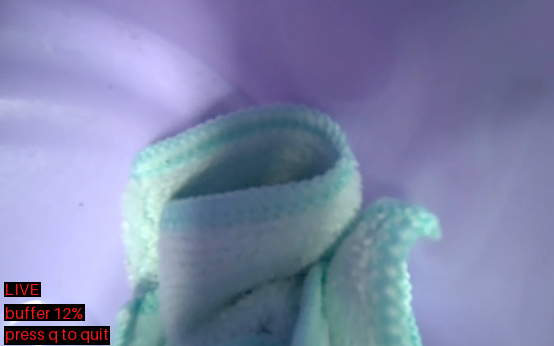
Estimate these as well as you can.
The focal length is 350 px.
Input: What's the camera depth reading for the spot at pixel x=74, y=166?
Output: About 7.4 centimetres.
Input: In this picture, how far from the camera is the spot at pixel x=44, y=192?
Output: About 7.3 centimetres.
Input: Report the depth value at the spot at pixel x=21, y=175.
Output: About 7.1 centimetres.
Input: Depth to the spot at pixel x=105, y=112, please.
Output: About 7.2 centimetres.
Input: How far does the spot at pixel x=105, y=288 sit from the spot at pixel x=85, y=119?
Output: About 3.8 centimetres.
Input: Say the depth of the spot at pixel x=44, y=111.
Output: About 6.9 centimetres.
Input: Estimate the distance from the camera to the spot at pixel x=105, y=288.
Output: About 8.2 centimetres.
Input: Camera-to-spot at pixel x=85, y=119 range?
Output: About 7.1 centimetres.
